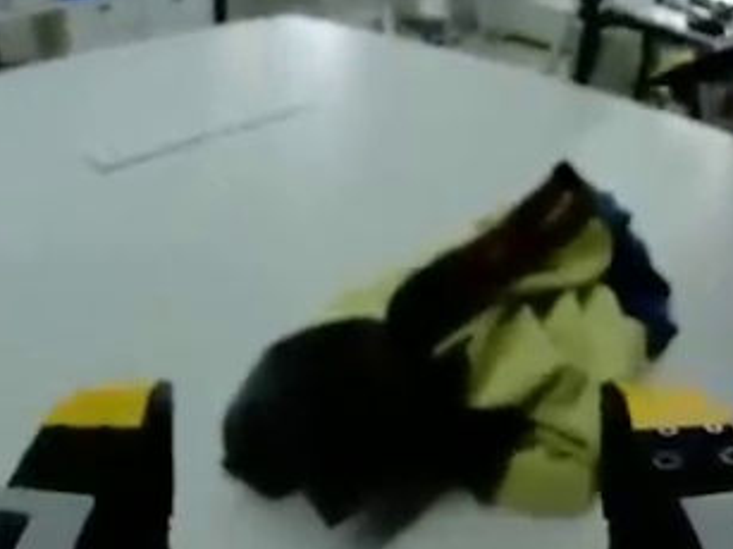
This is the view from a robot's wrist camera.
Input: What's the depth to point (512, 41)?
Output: About 4181 millimeters.
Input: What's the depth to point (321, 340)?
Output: About 222 millimeters.
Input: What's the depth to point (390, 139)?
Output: About 552 millimeters.
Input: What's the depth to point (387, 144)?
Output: About 542 millimeters.
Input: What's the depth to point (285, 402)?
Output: About 202 millimeters.
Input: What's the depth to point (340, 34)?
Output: About 1026 millimeters.
